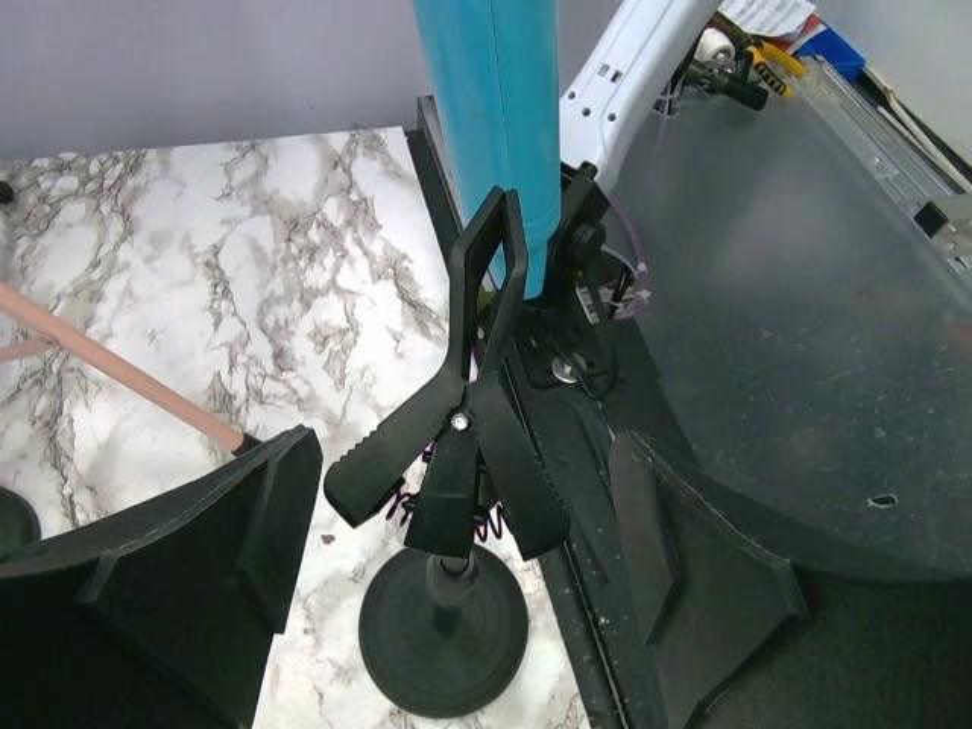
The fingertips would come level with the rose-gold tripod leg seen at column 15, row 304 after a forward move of 0.16 metres.
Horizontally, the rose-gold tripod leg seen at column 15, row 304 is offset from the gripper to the left.
